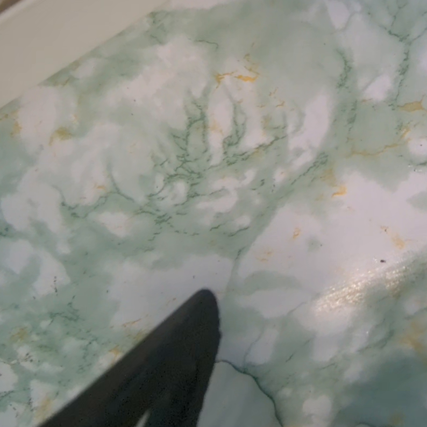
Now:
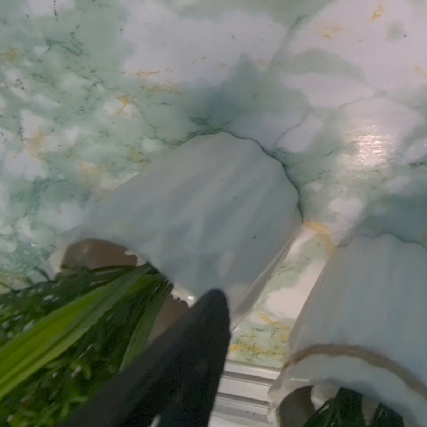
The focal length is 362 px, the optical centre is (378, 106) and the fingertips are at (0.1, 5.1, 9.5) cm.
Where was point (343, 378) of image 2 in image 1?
out of view
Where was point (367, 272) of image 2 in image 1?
out of view
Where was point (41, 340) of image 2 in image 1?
out of view
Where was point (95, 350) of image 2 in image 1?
out of view
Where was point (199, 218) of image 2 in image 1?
out of view
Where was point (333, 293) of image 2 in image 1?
out of view
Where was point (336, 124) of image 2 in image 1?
[289, 330]
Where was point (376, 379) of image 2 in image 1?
out of view
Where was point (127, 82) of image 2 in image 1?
[116, 334]
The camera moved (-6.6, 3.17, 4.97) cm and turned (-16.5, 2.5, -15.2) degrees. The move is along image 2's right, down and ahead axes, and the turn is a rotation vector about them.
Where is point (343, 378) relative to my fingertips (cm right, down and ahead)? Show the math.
Match in image 1: out of view, so can't triangulate
Estimated depth: about 15.0 cm
Right of the camera: about -1.5 cm
Down from the camera: about 10.6 cm
Offset = (right, down, depth) - fingertips = (-1.5, 10.6, 15.0) - (0.1, 5.1, 9.5) = (-1.6, 5.5, 5.5) cm
Is that point where the fingertips would close? no
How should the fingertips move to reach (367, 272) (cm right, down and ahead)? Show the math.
Match in image 1: out of view, so can't triangulate
Estimated depth: about 19.1 cm
Right of the camera: about -0.6 cm
Down from the camera: about 8.2 cm
Offset = (right, down, depth) - fingertips = (-0.6, 8.2, 19.1) - (0.1, 5.1, 9.5) = (-0.7, 3.1, 9.6) cm
Is that point where the fingertips would close? no
